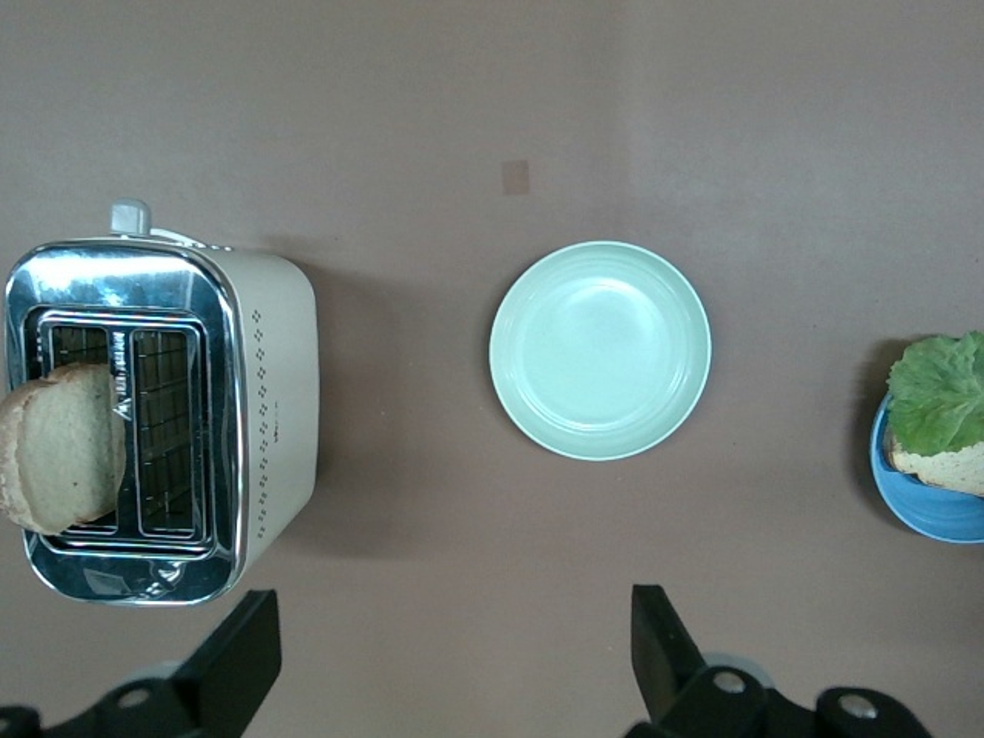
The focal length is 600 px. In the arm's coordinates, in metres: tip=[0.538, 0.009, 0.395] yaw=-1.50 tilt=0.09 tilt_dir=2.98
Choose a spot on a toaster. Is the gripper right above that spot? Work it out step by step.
Toaster: at (203, 329)
Spot straight below the gripper: (493, 373)
Offset right in the image ≈ -0.177 m
Offset up in the image ≈ 0.059 m
Image right, in the arm's axes = (cos(yaw), sin(yaw)) = (cos(-1.50), sin(-1.50)) = (0.071, -0.997)
Image up, in the arm's axes = (-sin(yaw), cos(yaw)) = (0.997, 0.071)
Move = offset right * image right + offset up * image up = -0.177 * (0.071, -0.997) + 0.059 * (0.997, 0.071) = (0.046, 0.181) m
Target = tip + move = (0.538, 0.009) + (0.046, 0.181) = (0.584, 0.190) m
Length of the move = sqrt(0.046^2 + 0.181^2) = 0.187 m
Lined up (within 0.02 m)? 0.187 >= 0.02, so no
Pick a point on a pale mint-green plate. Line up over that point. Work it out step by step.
Pale mint-green plate: at (600, 346)
Spot straight below the gripper: (493, 373)
Offset right in the image ≈ 0.099 m
Offset up in the image ≈ 0.020 m
Image right, in the arm's axes = (cos(yaw), sin(yaw)) = (cos(-1.50), sin(-1.50)) = (0.071, -0.997)
Image up, in the arm's axes = (-sin(yaw), cos(yaw)) = (0.997, 0.071)
Move = offset right * image right + offset up * image up = 0.099 * (0.071, -0.997) + 0.020 * (0.997, 0.071) = (0.027, -0.097) m
Target = tip + move = (0.538, 0.009) + (0.027, -0.097) = (0.565, -0.088) m
Length of the move = sqrt(0.027^2 + (-0.097)^2) = 0.101 m
Lined up to begin with (within 0.02 m)? 0.101 >= 0.02, so no
